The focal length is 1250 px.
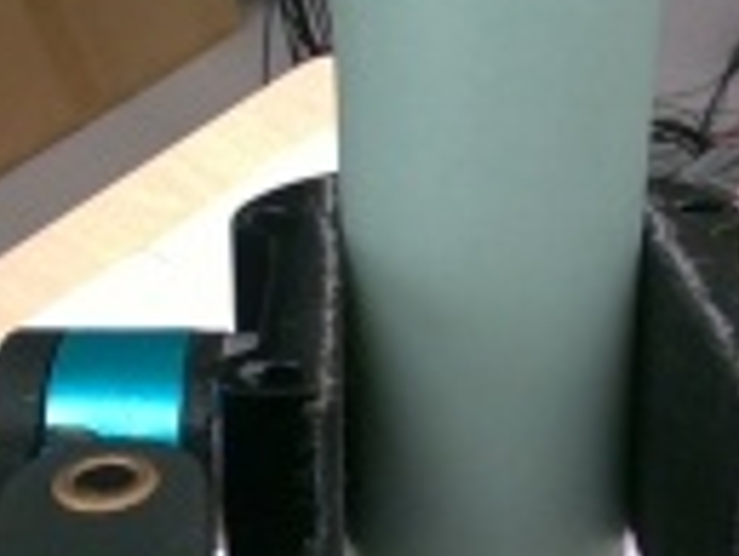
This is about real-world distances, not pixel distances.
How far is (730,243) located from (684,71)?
188.3 cm

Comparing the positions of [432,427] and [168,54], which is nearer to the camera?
[432,427]

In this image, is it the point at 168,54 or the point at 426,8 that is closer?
the point at 426,8

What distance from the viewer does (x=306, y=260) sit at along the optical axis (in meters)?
0.091

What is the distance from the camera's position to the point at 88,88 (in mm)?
2226

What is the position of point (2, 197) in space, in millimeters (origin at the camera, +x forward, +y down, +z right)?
(2145, -140, -636)

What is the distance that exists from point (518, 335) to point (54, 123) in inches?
87.09

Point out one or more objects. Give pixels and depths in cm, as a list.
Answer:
- pale green handle [489,65]: 8.4 cm

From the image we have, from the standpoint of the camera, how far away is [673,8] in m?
2.029

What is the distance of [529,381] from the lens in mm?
92

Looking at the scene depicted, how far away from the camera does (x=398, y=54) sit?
0.282 feet

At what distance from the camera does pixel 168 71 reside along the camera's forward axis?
7.645 ft

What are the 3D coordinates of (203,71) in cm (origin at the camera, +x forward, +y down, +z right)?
(233.4, -39.0, -31.4)

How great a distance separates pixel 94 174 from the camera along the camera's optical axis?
2133mm

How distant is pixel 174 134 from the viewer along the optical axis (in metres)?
2.160

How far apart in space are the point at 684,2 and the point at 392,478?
2053 millimetres

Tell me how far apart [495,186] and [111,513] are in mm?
36
